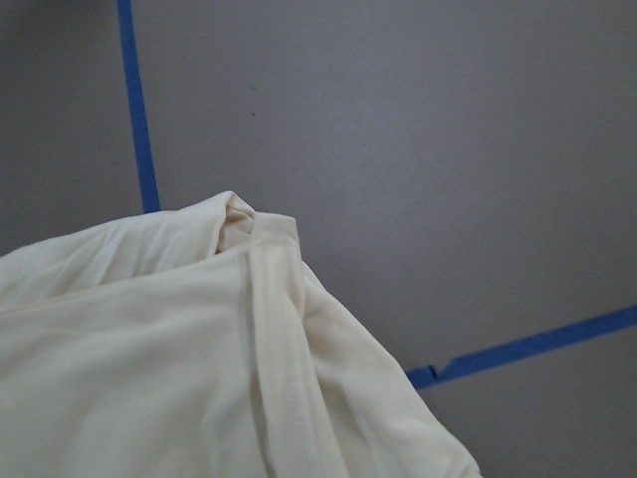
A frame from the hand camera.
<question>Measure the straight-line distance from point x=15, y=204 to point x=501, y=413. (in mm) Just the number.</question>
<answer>300</answer>
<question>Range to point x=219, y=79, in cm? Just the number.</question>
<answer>31.8</answer>
